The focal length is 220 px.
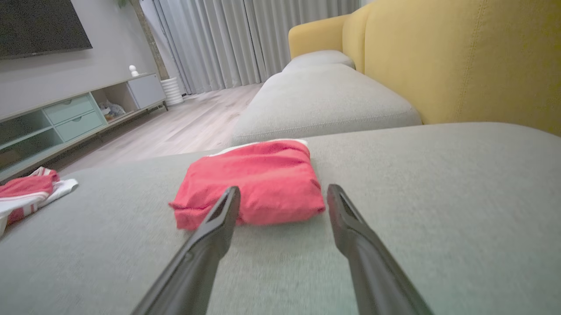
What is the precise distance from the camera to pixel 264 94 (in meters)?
0.93

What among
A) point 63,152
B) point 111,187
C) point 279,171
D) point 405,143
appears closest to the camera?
point 279,171

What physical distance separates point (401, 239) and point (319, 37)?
278.1 centimetres

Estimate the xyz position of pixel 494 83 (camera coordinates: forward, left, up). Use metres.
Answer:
(0.430, -0.445, 0.192)

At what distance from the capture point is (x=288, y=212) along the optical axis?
0.19m

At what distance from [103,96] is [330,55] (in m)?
2.47

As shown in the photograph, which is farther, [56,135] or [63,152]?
[63,152]

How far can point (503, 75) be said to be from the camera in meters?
0.42

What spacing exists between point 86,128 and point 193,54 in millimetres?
2246

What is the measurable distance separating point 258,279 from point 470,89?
22.97 inches

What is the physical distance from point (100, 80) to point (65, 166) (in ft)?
3.79

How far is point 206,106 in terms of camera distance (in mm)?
2675

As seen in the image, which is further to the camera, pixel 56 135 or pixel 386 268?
pixel 56 135

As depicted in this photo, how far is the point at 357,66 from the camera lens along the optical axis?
155.3 centimetres

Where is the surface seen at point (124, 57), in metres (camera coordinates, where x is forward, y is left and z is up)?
(2.630, 1.953, 1.481)

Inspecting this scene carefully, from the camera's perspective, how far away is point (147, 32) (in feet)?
9.10

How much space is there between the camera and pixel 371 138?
0.37m

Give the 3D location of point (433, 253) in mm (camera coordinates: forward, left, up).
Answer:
(173, -124, -64)

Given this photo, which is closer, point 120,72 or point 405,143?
point 405,143

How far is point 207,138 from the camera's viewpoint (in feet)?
5.54

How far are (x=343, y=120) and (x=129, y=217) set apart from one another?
530 millimetres

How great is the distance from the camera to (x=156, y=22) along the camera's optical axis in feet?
10.54

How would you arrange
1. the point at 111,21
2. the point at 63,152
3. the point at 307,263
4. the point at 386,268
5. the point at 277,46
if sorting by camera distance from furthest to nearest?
1. the point at 277,46
2. the point at 111,21
3. the point at 63,152
4. the point at 307,263
5. the point at 386,268
